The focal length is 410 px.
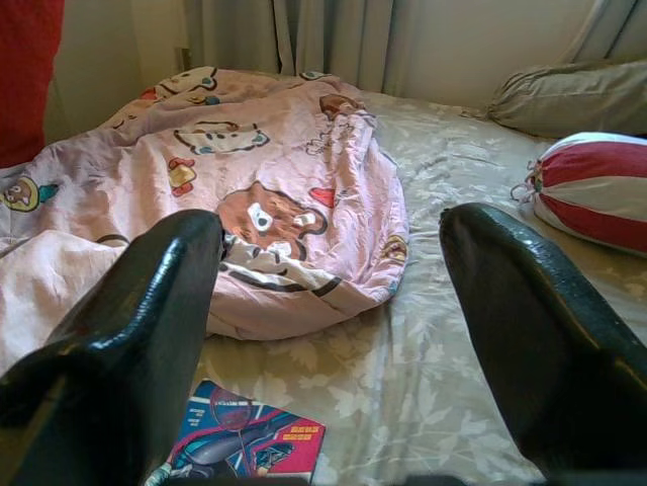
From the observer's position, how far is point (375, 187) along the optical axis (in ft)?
2.590

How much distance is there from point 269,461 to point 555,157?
0.727 m

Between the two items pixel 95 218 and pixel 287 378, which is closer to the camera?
pixel 287 378

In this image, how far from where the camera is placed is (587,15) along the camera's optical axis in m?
1.158

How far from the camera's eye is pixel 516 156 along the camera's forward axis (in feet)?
3.527

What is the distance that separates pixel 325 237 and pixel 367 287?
15.1 centimetres

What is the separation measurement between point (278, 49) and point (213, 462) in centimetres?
130.7

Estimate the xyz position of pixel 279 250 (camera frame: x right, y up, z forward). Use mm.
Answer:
(-66, -15, 633)

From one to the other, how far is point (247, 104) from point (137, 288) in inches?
41.78

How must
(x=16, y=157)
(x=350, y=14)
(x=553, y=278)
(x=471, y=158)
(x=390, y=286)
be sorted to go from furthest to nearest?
(x=350, y=14)
(x=471, y=158)
(x=16, y=157)
(x=390, y=286)
(x=553, y=278)

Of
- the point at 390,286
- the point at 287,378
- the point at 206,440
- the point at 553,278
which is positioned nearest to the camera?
the point at 553,278

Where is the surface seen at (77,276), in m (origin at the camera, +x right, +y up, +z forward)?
(-0.277, -0.040, 0.462)

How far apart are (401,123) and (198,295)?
1176 mm

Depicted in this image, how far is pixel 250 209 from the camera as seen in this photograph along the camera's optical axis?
693 mm

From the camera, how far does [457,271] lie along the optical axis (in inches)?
3.80

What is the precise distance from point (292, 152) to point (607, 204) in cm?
61.2

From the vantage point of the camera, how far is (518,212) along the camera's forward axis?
0.846 meters

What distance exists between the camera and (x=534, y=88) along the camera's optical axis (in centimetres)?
116.0

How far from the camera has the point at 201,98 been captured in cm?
103.6

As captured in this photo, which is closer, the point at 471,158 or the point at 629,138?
the point at 629,138

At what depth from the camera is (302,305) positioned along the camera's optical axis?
491 mm

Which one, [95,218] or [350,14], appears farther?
[350,14]

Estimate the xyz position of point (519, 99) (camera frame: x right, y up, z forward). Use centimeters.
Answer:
(57.1, 41.0, 117.9)
